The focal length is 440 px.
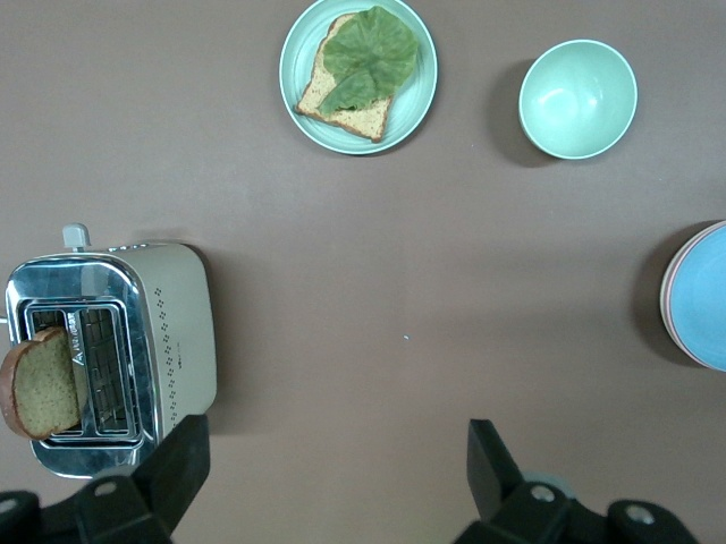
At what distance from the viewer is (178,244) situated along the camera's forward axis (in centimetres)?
59.0

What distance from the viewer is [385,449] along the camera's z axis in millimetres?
642

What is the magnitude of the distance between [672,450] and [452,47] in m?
0.63

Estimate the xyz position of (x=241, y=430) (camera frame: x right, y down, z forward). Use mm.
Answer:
(-186, 228, 650)

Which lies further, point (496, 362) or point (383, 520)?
point (383, 520)

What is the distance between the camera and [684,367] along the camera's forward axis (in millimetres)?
599

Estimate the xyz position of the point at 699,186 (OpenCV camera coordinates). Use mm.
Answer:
(431, -117, 564)

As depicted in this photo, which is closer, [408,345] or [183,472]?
[183,472]

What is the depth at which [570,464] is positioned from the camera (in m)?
0.63

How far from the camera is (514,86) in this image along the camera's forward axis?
0.56 m

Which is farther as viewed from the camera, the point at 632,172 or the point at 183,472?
the point at 632,172

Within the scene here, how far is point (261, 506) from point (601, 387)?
1.739 ft

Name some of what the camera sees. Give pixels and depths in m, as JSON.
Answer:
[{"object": "toaster", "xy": [170, 334], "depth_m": 0.494}]

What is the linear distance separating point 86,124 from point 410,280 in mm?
492

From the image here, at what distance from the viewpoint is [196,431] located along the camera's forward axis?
0.14m

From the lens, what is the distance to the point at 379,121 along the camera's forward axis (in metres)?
0.55

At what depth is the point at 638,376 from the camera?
60.5 cm

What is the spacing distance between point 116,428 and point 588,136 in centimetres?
65.1
